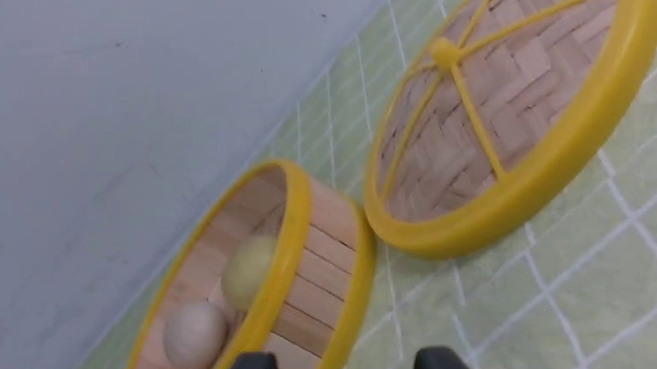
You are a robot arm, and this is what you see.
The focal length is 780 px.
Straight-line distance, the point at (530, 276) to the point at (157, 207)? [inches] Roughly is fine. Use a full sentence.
In the real scene, the point at (530, 276) and the point at (157, 207) are separated by 26 in, point to point.
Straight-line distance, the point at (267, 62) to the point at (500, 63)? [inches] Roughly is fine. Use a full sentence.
In the real scene, the point at (267, 62) and the point at (500, 63) are separated by 17 in, point to point.
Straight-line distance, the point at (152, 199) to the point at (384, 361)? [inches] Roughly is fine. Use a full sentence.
In the real scene, the point at (152, 199) and the point at (384, 361) are separated by 22 in, point to point.
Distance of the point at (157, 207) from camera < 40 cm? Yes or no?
no
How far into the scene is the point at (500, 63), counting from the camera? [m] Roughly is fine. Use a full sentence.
From the lens, the point at (500, 63) is about 0.44 m away.
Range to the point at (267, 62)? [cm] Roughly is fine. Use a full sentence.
The distance from the camera to the point at (267, 62) is 83 cm.
